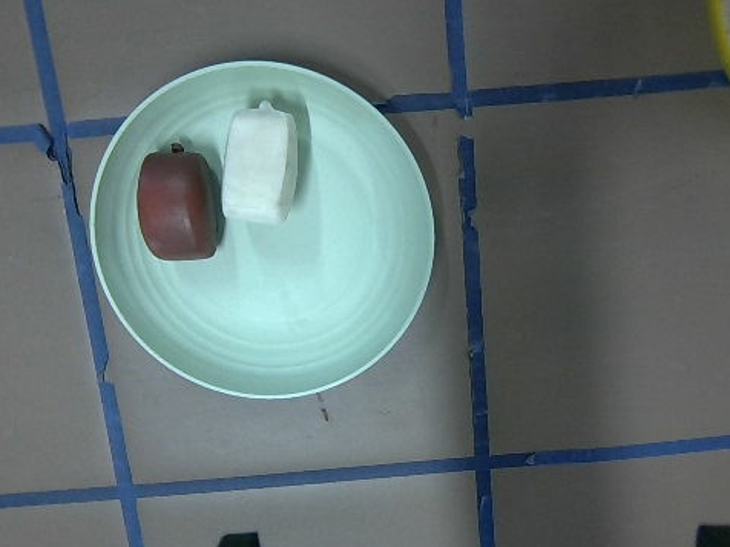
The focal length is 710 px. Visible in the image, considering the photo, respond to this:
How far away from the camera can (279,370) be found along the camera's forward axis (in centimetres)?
45.5

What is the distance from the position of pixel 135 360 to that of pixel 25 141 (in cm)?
14.8

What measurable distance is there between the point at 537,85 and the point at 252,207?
0.183 meters

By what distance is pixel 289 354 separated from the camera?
45.6cm

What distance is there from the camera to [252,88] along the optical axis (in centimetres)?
41.8

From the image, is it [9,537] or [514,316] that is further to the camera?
[9,537]

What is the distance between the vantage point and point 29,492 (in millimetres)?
493

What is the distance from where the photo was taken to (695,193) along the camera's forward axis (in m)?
0.429

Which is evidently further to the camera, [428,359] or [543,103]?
[428,359]

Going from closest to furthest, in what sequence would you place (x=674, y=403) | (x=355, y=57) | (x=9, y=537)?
(x=355, y=57) < (x=674, y=403) < (x=9, y=537)

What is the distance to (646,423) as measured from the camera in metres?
0.464

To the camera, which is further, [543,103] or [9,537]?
[9,537]

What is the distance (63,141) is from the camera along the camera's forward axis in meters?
0.439

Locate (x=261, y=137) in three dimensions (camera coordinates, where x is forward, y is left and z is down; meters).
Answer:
(0.400, 0.057, -0.075)

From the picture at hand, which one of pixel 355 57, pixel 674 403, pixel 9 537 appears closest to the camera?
pixel 355 57

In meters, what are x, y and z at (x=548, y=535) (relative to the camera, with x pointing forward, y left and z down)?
(0.485, -0.128, 0.184)

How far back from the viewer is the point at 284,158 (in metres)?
0.401

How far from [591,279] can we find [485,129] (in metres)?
0.117

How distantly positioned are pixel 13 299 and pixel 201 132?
163mm

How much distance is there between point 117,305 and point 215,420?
0.330 ft

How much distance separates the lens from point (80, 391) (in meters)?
0.475

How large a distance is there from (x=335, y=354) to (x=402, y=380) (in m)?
0.049

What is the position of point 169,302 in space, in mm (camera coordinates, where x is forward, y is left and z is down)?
(452, 121, 18)
